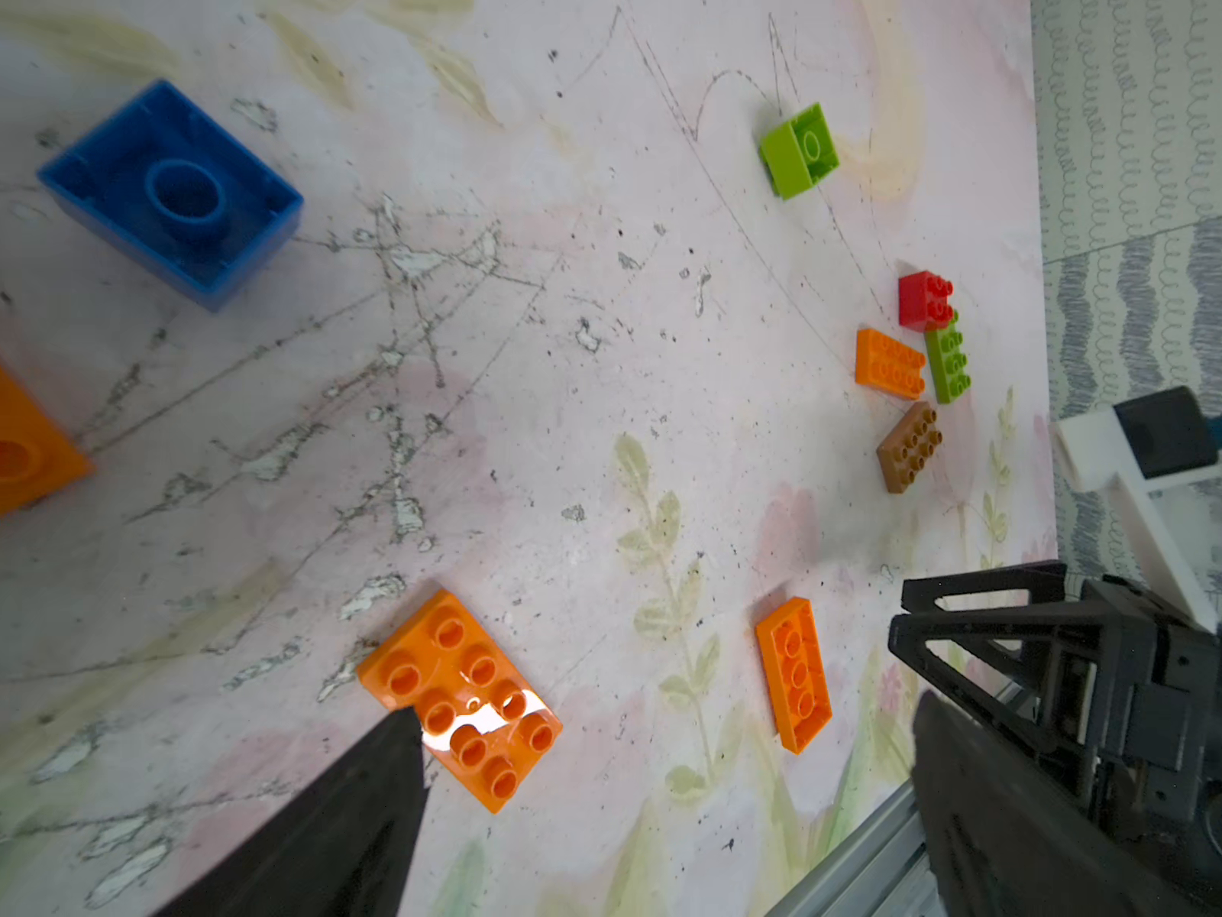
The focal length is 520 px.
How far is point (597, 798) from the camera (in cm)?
19.9
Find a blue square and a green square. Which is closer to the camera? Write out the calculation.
Blue square: at (160, 183), depth ≈ 11.3 cm
Green square: at (796, 147), depth ≈ 25.2 cm
Depths: 11.3 < 25.2
Closer: blue square
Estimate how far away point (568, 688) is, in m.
0.193
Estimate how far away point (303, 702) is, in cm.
14.3
